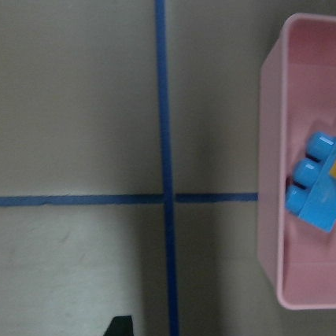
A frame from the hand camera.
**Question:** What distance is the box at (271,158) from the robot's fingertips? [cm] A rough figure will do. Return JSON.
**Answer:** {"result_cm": 19}

